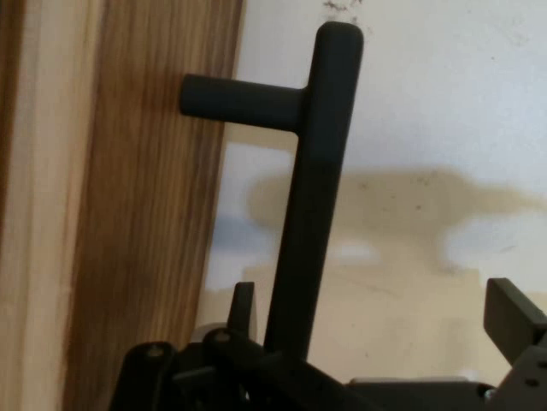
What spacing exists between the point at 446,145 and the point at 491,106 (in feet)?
0.076

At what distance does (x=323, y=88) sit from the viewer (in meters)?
0.152

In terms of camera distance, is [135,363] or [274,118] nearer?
[135,363]

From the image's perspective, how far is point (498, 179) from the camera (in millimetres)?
218

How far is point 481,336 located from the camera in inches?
8.83

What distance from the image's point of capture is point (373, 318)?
234 millimetres

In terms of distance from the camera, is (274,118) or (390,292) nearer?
(274,118)

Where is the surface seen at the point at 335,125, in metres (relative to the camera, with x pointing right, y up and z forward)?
(0.018, 0.024, 0.154)

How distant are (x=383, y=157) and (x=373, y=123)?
0.050 ft

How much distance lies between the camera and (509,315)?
15.4cm

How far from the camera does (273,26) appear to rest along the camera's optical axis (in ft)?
0.769

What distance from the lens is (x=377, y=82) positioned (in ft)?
0.741

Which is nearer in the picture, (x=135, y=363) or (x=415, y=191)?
(x=135, y=363)

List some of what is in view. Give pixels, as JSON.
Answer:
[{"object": "handle", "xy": [313, 197]}]

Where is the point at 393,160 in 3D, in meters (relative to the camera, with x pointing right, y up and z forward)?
(0.052, 0.019, 0.227)

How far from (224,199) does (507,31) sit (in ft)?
0.462

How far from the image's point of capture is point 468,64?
0.712 feet

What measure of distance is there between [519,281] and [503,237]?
19 mm
